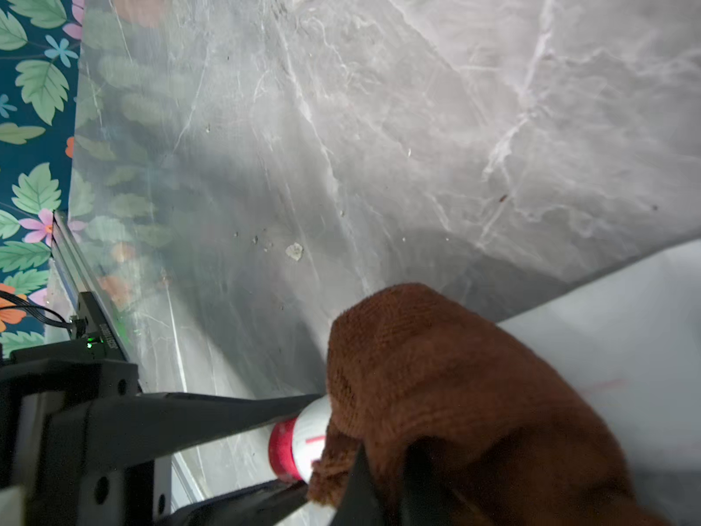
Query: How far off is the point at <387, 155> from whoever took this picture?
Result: 4.7 in
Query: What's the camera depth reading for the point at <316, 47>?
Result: 5.6 in
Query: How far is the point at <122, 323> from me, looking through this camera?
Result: 13.4 in
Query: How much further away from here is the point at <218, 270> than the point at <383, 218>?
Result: 3.4 in
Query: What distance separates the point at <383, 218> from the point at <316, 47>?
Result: 3.5 in
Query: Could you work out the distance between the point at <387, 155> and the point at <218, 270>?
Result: 5.7 in
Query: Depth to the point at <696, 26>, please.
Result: 2.4 in
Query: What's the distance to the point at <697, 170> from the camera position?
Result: 2.5 in
